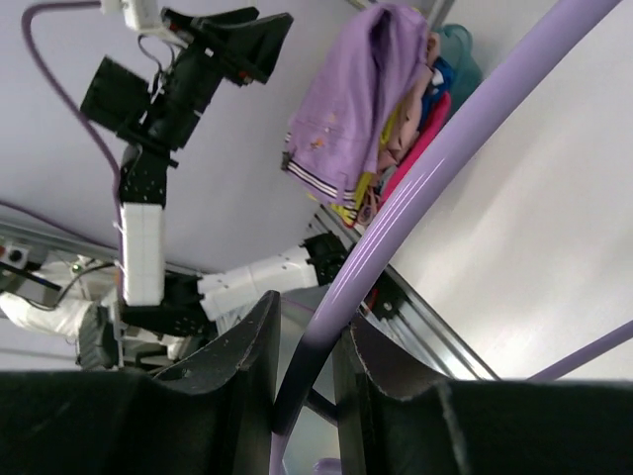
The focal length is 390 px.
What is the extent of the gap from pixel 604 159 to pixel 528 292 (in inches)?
7.24

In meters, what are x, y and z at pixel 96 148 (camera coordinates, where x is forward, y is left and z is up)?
(0.757, 0.433, 0.181)

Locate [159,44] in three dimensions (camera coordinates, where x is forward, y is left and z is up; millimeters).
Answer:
(711, 290, 364)

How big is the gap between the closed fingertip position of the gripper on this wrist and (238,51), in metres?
0.374

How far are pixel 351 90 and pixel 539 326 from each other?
0.401 meters

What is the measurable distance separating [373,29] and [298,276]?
0.395m

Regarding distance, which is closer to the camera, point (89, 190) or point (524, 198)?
point (524, 198)

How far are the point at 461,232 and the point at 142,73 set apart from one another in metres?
0.643

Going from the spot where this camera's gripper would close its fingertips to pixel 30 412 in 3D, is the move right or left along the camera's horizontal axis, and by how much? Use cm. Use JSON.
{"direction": "left", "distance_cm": 2.4}

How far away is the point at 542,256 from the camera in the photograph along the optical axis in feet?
1.619

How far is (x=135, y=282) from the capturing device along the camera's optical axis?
0.550 m

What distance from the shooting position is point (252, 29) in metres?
0.429

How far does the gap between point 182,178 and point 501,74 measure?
83.5 cm

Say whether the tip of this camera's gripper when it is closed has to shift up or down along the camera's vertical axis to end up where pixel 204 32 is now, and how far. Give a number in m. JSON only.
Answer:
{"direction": "up", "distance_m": 0.238}

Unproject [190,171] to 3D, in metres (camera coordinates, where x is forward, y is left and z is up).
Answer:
(0.840, 0.274, 0.150)

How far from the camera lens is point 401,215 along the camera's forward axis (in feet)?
0.307

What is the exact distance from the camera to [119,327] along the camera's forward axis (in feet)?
2.589

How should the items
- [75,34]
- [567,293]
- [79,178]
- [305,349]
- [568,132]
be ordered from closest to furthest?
[305,349]
[567,293]
[568,132]
[75,34]
[79,178]

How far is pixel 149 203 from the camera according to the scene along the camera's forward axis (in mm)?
499

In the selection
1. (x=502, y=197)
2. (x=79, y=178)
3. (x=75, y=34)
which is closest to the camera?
(x=502, y=197)

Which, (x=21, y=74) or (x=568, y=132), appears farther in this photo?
(x=21, y=74)

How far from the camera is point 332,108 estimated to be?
0.631 m

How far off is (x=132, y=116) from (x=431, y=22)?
2.185 feet

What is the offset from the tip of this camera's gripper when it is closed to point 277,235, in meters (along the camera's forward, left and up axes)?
(0.845, 0.096, 0.035)

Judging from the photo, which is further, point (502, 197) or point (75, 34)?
point (75, 34)

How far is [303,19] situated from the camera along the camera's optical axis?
2.509 feet

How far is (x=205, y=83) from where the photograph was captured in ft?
1.483
